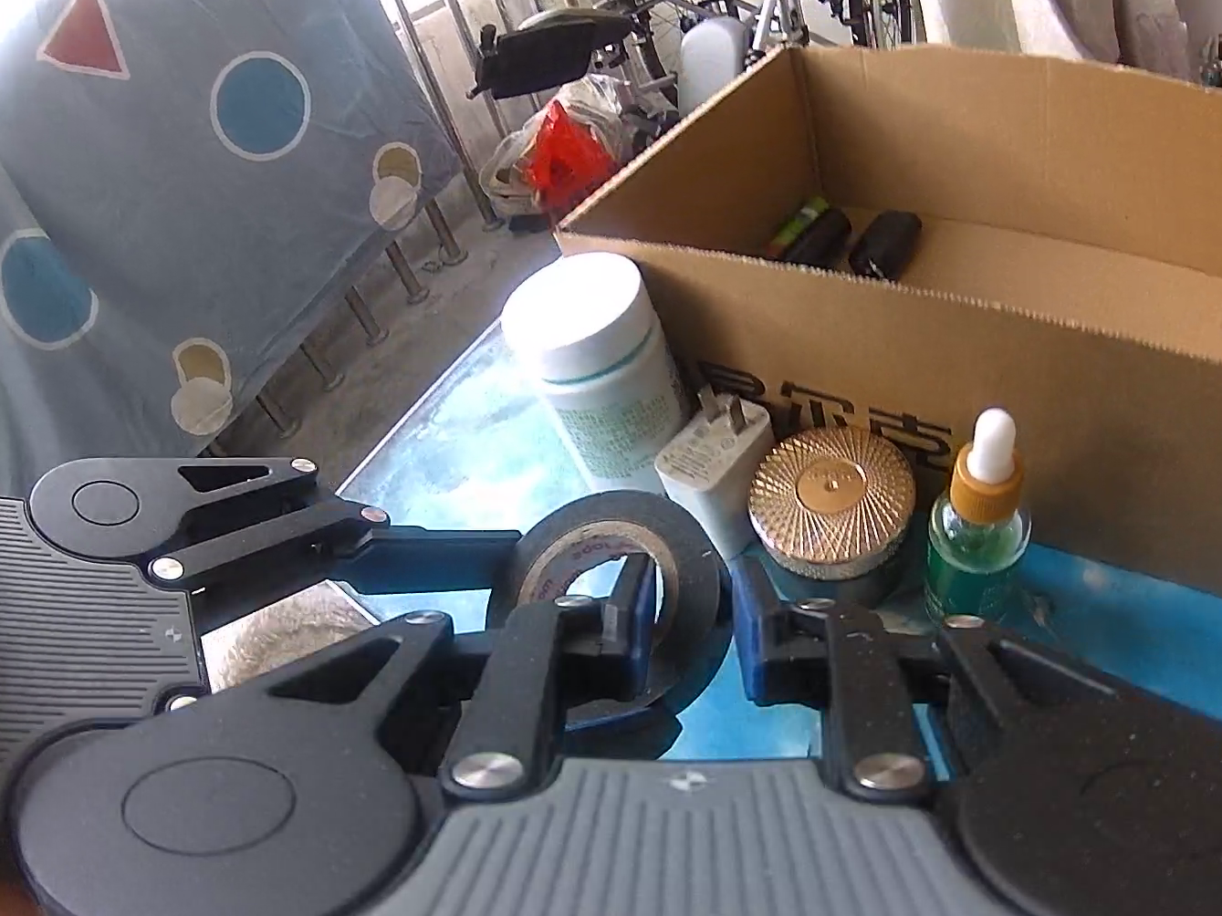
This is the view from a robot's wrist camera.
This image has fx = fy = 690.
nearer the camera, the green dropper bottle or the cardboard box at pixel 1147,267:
The green dropper bottle
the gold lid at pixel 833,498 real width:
5.8 centimeters
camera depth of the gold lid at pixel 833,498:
23.3 centimeters
